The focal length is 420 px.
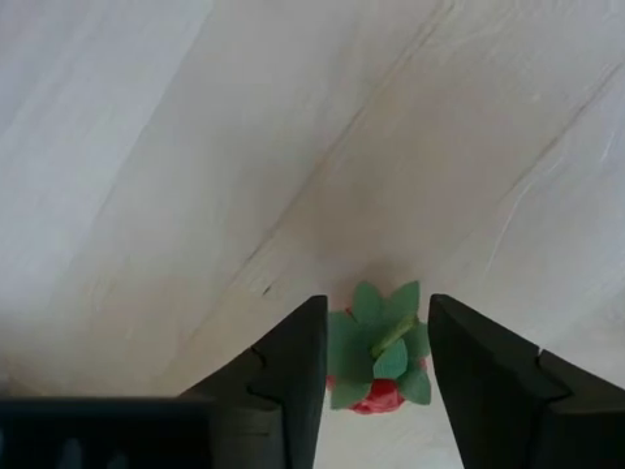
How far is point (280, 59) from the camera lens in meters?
0.115

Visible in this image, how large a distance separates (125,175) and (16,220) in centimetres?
4.1

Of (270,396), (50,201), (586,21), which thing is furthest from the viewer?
(50,201)

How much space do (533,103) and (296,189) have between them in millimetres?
70

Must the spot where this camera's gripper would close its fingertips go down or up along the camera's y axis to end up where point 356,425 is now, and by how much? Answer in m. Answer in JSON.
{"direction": "down", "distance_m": 0.051}

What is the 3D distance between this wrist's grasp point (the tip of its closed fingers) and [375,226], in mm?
30

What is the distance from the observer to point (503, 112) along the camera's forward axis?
4.51 inches

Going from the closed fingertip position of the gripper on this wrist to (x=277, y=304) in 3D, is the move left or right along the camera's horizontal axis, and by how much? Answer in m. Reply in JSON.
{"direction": "left", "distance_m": 0.026}

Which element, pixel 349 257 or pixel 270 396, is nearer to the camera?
pixel 270 396

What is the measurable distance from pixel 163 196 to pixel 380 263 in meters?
0.070

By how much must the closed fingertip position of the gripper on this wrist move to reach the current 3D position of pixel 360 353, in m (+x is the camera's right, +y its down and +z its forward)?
(-0.002, 0.012, 0.002)

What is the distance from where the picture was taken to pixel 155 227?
0.134 m

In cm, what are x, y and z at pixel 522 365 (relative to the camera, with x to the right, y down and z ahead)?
(3.3, 2.1, 6.5)

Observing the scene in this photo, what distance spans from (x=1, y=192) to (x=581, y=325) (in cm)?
19.0

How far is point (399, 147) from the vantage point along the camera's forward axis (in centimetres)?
12.0

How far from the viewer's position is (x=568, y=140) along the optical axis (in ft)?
0.378

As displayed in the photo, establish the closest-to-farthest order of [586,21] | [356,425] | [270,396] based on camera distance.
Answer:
1. [270,396]
2. [586,21]
3. [356,425]

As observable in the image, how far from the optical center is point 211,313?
143 millimetres

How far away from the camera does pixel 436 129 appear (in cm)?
11.7

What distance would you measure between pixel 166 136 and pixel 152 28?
0.029 meters

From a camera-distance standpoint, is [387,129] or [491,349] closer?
[491,349]

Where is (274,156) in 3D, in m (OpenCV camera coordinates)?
(-0.011, -0.023, 0.124)

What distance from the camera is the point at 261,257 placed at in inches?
5.31

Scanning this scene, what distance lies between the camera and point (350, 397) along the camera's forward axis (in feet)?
0.352

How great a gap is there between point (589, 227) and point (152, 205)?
133 millimetres

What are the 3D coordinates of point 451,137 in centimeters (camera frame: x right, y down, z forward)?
(3.9, -2.7, 11.8)
